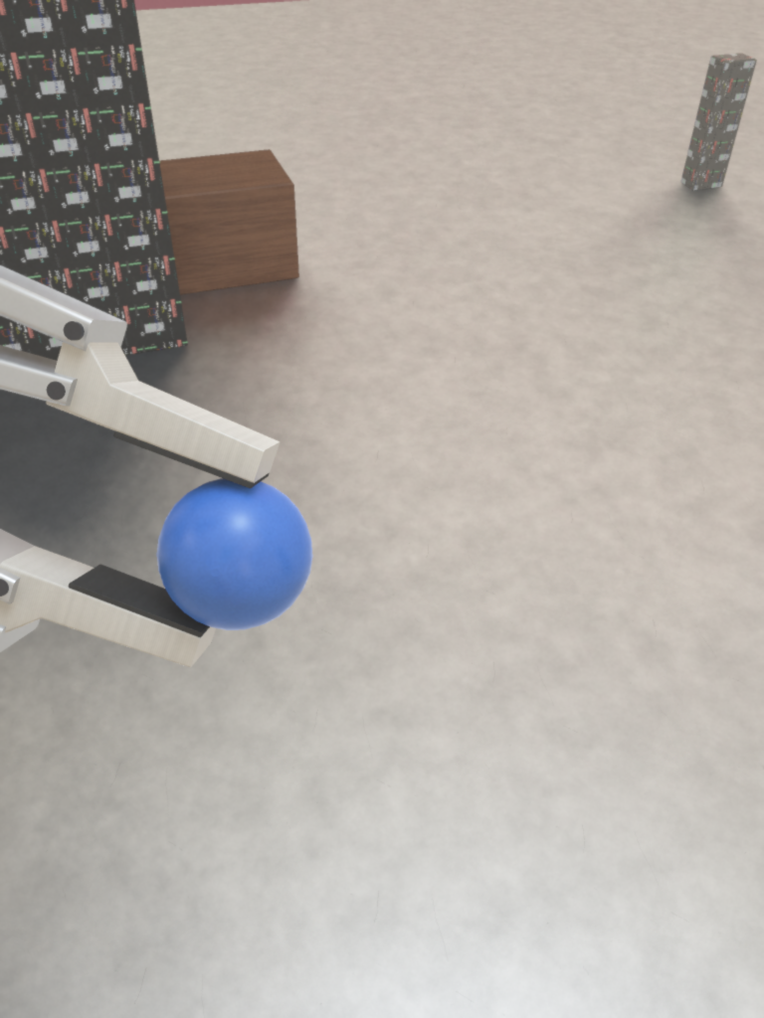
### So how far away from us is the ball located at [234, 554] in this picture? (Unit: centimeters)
21 cm

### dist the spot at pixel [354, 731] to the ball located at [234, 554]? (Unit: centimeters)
103 cm

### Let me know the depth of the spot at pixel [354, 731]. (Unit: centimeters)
120 cm

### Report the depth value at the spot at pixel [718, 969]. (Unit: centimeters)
97 cm

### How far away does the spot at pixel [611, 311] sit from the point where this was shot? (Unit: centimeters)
209 cm

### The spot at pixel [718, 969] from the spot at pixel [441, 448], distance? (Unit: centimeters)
99 cm

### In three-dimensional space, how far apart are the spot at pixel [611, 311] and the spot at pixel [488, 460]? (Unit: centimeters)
68 cm

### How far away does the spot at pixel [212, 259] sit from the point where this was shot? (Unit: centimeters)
210 cm

